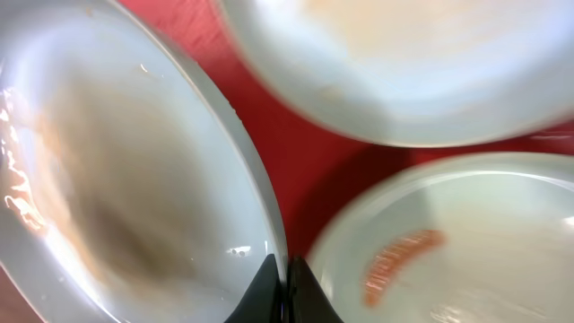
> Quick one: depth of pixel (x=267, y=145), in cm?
about 16.2 centimeters
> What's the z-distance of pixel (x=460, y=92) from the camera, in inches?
about 4.8 inches
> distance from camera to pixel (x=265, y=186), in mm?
about 94 millimeters
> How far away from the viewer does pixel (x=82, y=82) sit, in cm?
about 11.3 centimeters
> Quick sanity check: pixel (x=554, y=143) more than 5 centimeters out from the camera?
yep
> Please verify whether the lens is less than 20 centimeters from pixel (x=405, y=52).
yep
